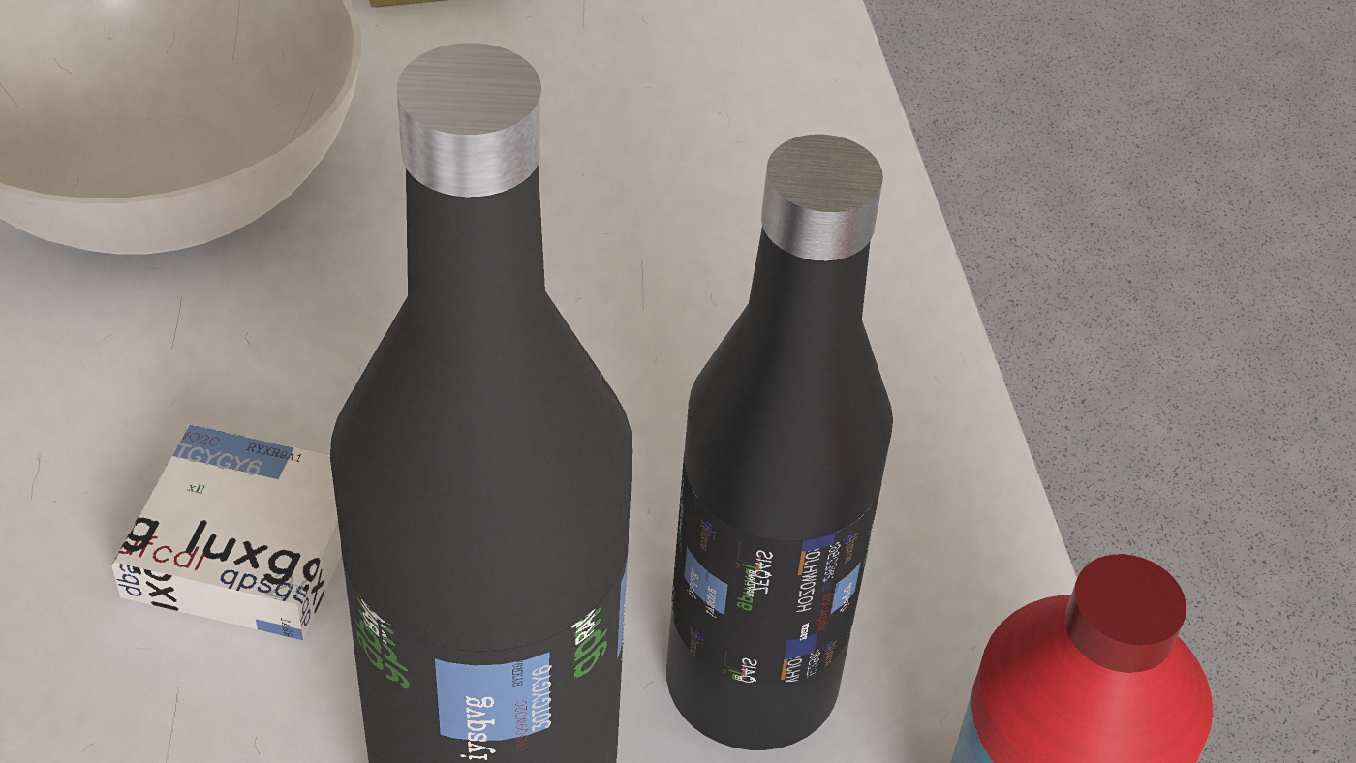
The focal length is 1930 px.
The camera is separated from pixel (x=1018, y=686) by 53.8 cm.
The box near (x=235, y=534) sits 67.1 cm from the camera.
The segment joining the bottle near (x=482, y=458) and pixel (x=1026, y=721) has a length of 18.1 cm.
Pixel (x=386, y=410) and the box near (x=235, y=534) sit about 23.5 cm from each other.
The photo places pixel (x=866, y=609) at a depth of 68.8 cm.
